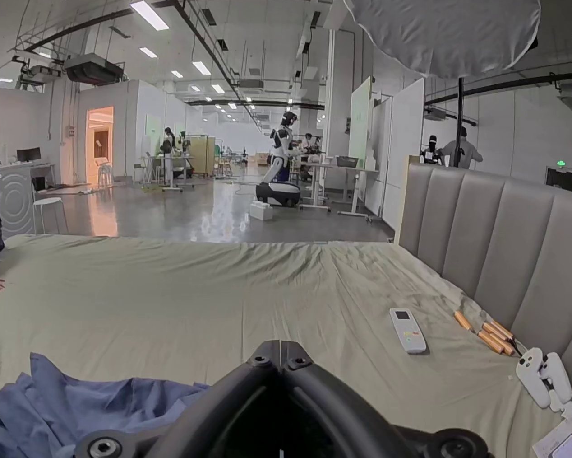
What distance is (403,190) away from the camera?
3.248 feet

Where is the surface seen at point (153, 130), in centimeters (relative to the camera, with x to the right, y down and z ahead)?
(-375.8, -280.6, 631.4)

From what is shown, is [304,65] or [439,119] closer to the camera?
[304,65]

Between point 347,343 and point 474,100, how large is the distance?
9.667 meters

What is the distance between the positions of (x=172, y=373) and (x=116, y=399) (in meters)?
0.103

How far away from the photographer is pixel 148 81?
20.046 feet

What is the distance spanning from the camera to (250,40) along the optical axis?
19.633 feet

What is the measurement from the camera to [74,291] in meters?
0.512

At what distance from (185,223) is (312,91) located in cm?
551.5

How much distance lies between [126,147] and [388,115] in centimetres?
638.2

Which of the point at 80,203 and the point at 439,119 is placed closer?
the point at 80,203

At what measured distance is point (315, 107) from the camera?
645.5 cm

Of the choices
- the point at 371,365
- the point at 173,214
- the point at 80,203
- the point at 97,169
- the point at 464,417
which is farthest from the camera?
the point at 97,169

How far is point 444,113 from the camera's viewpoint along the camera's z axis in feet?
23.947

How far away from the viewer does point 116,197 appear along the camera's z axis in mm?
4517

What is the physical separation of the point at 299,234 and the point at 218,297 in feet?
7.291

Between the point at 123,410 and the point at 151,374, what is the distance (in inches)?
3.31

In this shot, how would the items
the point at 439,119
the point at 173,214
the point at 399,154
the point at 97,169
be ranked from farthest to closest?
the point at 439,119, the point at 97,169, the point at 173,214, the point at 399,154

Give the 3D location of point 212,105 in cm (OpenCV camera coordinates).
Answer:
(-199.8, -340.7, 633.3)

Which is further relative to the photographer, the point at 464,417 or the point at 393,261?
the point at 393,261

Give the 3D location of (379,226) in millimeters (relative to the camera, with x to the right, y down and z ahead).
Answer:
(1267, -31, 3339)

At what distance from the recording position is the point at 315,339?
0.463 metres

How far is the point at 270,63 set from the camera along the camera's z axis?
6528mm
